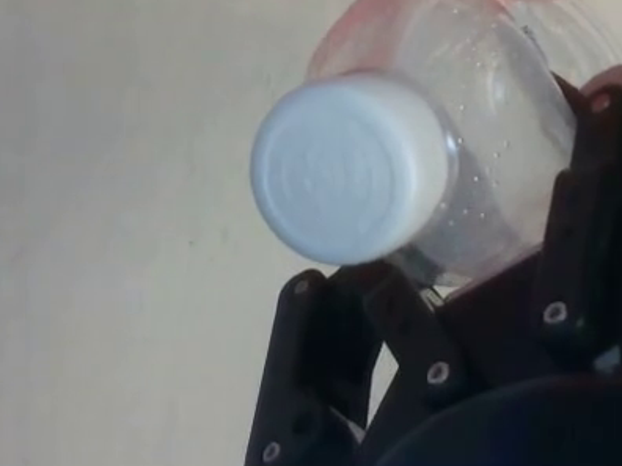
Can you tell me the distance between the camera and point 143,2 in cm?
42.7

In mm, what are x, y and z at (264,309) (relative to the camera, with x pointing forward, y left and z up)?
(534, 26, -43)

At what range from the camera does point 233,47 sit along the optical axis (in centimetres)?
45.0

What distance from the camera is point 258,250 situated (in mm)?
512

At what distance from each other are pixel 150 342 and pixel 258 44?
6.84 inches

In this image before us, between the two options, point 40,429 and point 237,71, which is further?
point 40,429

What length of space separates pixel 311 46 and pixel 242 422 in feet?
0.769

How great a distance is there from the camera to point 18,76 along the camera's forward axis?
42.9 cm

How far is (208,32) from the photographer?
17.45 inches

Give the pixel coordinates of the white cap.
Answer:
[346, 168]

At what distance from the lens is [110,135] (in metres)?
0.455

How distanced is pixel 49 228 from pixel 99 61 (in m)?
0.087

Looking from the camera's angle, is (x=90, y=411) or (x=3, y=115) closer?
(x=3, y=115)

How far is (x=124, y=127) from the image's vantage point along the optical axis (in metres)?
0.454

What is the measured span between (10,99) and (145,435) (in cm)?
21.5

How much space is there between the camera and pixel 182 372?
0.539 metres

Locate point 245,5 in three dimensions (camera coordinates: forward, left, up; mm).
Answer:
(442, 29, 104)

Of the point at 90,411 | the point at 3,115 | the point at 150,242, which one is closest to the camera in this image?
the point at 3,115
